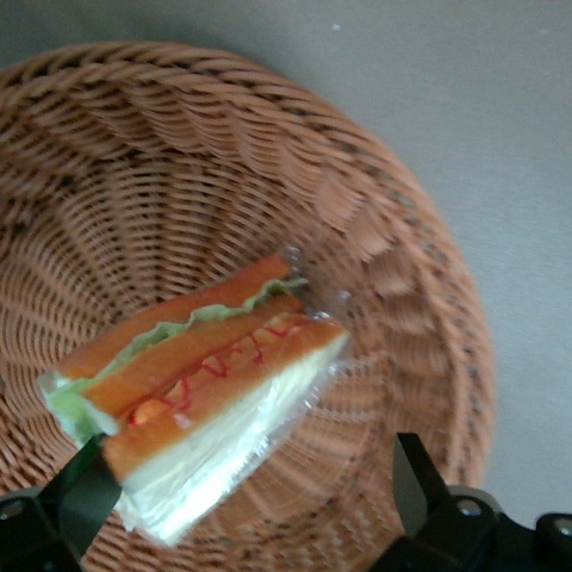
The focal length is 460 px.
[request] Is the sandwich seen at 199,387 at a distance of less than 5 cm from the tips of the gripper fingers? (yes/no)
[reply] yes
